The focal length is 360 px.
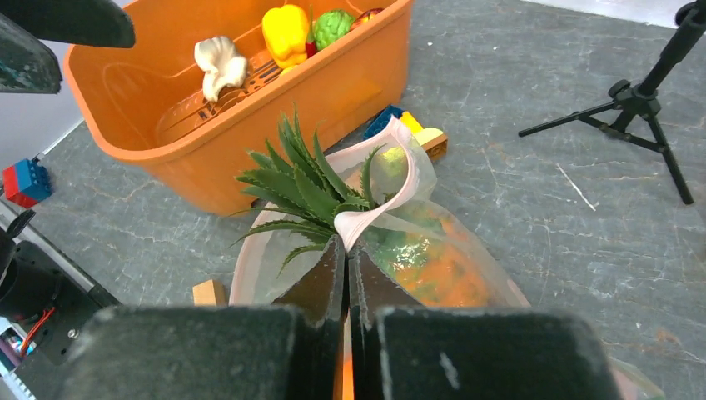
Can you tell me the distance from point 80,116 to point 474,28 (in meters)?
0.715

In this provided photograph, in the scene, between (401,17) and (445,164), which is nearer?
(401,17)

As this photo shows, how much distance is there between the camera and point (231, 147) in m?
0.352

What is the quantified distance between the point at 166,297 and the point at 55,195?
28.0 centimetres

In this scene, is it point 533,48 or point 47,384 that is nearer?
point 47,384

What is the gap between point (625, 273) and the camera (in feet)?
1.180

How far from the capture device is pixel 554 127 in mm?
456

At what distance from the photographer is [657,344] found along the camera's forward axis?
1.072 ft

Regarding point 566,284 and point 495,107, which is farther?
point 495,107

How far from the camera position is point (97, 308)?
0.425 metres

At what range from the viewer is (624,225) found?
383 mm

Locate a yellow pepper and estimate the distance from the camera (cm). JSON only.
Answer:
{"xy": [285, 28], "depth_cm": 50.6}

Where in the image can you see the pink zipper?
(360, 220)

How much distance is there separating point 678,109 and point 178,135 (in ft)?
2.175

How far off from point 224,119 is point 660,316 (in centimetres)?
44.4

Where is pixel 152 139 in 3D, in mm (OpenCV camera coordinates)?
(-284, -88, 511)

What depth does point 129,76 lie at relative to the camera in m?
0.482

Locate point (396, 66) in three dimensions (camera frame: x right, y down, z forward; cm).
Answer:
(5.5, -16.3, 43.5)

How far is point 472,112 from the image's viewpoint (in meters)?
0.487
